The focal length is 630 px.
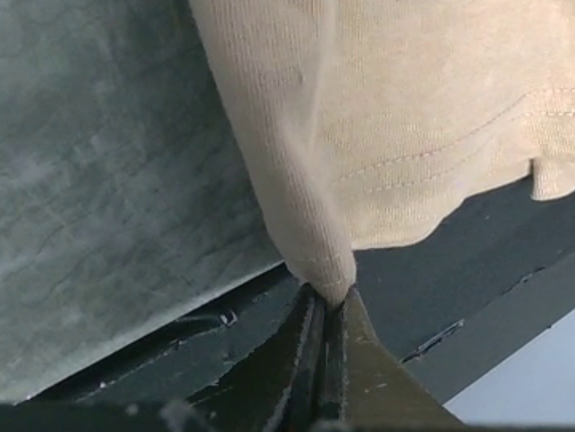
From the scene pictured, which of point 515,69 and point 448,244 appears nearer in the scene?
point 515,69

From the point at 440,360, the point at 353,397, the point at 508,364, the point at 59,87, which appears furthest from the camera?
the point at 508,364

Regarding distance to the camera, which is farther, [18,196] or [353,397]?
[18,196]

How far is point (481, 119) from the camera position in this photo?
0.16 metres

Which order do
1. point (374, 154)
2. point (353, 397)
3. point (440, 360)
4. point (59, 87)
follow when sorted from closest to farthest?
point (353, 397), point (59, 87), point (374, 154), point (440, 360)

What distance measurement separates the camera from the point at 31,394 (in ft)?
0.47

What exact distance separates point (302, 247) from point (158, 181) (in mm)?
32

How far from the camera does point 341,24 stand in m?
0.13

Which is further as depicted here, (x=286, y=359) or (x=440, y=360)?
(x=440, y=360)

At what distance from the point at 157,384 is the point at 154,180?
0.193 ft

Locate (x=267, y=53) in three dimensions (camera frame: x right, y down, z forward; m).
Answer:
(-0.003, -0.028, 0.110)

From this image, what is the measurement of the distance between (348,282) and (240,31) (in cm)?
5.9

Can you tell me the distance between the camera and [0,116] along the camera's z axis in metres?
0.11

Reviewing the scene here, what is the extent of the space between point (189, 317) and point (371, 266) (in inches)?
2.12

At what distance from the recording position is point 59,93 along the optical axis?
109mm

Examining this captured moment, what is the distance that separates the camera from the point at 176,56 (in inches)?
4.54

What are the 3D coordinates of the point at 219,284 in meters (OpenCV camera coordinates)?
(-0.016, 0.016, 0.154)

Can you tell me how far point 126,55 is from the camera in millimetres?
111

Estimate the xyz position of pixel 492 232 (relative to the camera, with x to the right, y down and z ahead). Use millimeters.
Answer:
(69, 6, 203)

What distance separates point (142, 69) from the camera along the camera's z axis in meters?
0.11

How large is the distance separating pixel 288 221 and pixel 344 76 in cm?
3.4

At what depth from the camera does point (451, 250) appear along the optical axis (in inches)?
7.67
